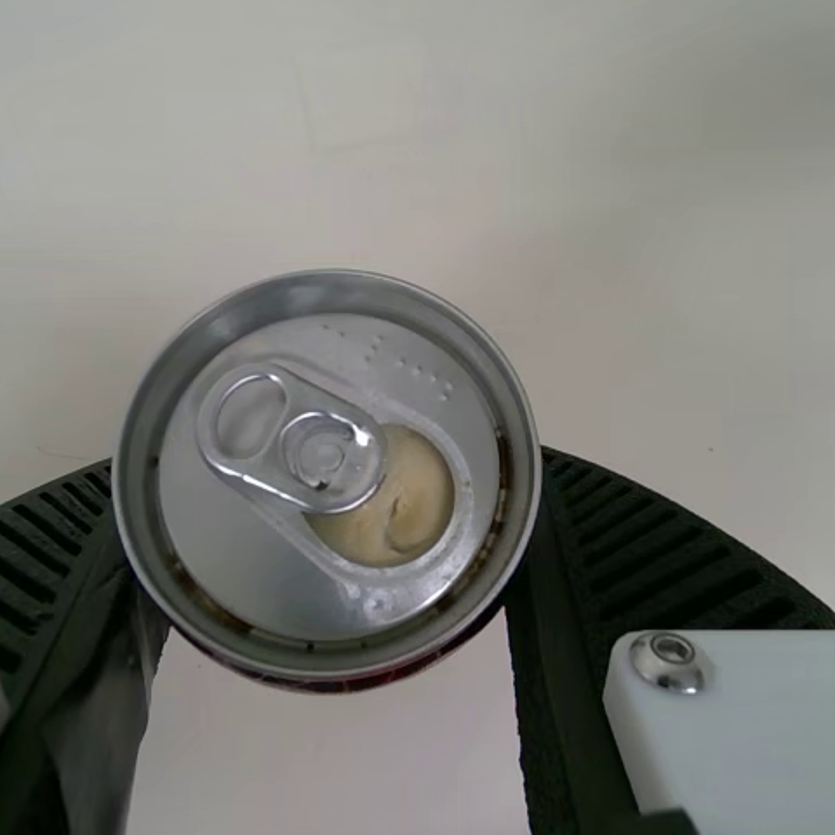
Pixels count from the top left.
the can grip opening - 2.5 inches
